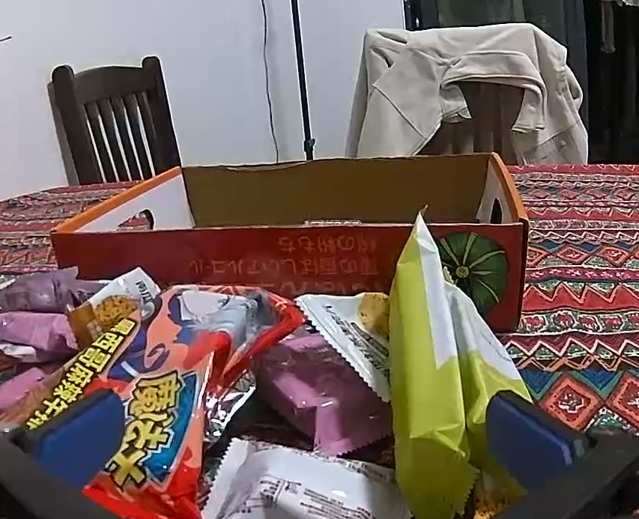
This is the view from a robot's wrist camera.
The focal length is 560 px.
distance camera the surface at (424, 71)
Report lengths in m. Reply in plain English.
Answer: Measured from the camera, the surface at (424, 71) is 1.26 m away.
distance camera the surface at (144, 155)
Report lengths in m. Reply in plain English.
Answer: Measured from the camera, the surface at (144, 155) is 1.28 m away.
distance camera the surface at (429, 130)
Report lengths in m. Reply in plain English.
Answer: Measured from the camera, the surface at (429, 130) is 1.28 m away.
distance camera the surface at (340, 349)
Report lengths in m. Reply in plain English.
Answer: Measured from the camera, the surface at (340, 349) is 0.24 m away.
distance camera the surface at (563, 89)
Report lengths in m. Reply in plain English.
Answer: Measured from the camera, the surface at (563, 89) is 1.17 m away.
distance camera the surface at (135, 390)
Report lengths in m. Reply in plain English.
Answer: Measured from the camera, the surface at (135, 390) is 0.22 m away.
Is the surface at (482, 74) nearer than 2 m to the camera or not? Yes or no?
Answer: Yes.
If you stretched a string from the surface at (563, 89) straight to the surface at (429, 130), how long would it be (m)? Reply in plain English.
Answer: Going straight from the surface at (563, 89) to the surface at (429, 130) covers 0.34 m.
